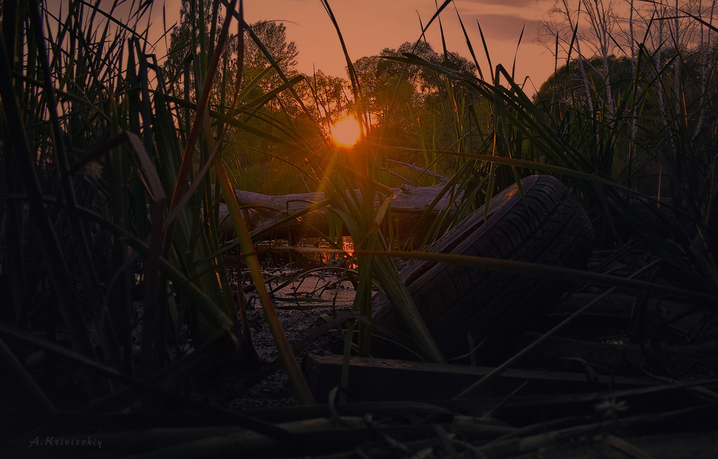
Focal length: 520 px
The driftwood — depth (meters)? Digits only.
3.01
Quick one: is the driftwood under 0.1 m wide?
no
